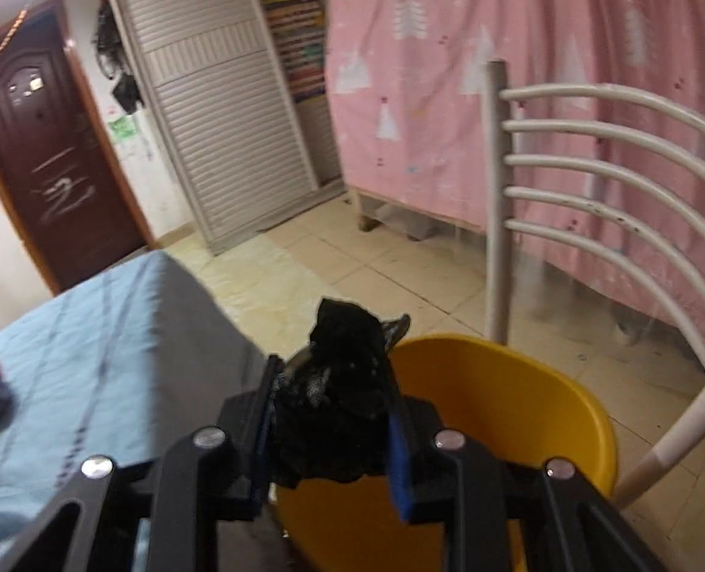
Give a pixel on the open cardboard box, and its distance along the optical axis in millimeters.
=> not in the image
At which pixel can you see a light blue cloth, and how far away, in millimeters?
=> [91, 360], 206 mm
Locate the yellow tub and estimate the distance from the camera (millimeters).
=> [503, 403], 300 mm
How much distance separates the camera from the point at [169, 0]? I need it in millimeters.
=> 1304 mm
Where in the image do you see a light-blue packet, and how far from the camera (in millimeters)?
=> not visible
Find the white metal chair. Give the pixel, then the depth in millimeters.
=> [624, 216], 249 mm
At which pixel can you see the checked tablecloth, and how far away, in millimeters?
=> no checked tablecloth visible
